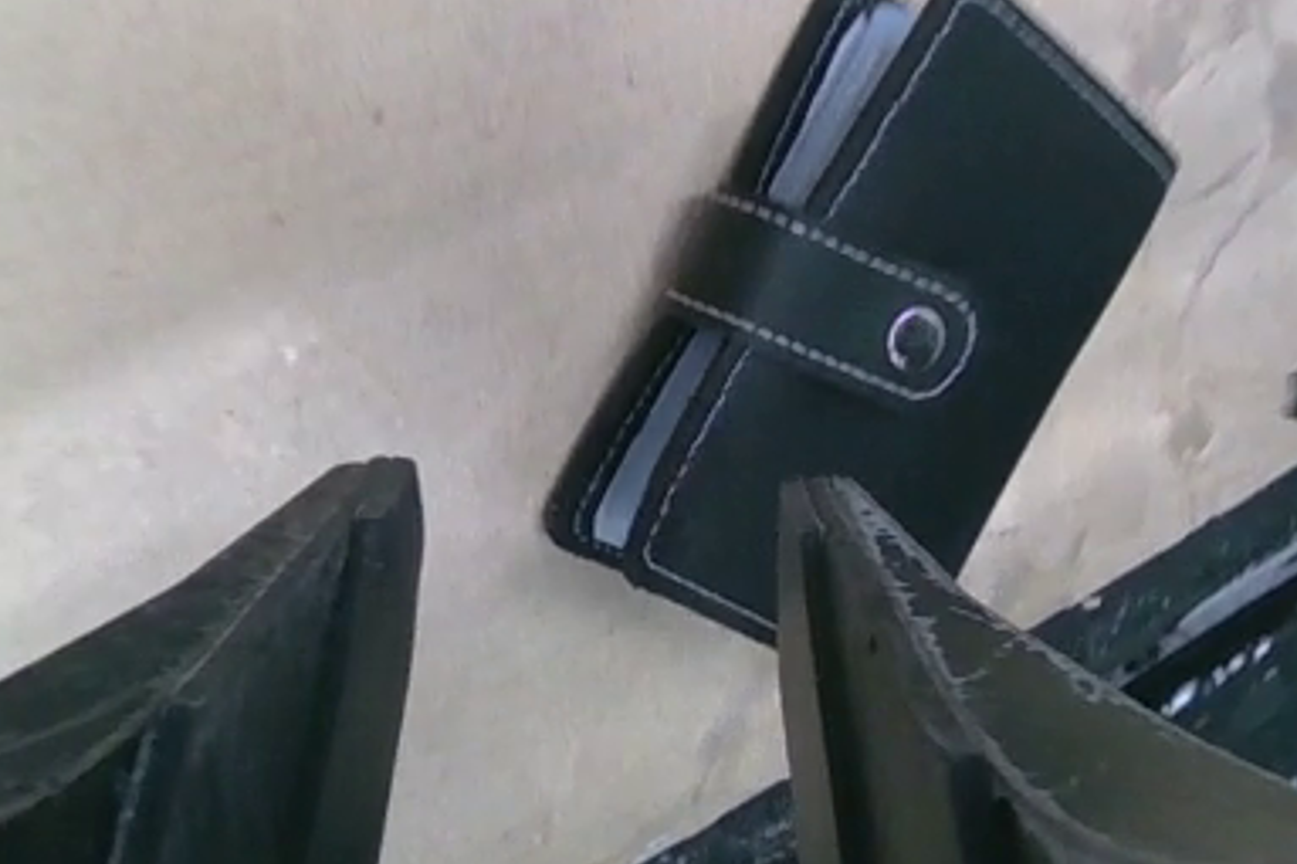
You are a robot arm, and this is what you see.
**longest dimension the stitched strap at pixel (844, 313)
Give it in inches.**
2 in end to end.

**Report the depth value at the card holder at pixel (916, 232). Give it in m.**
Looks like 0.23 m.

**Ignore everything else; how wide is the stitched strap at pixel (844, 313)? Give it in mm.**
About 19 mm across.

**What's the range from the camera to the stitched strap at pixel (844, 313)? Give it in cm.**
22 cm from the camera.

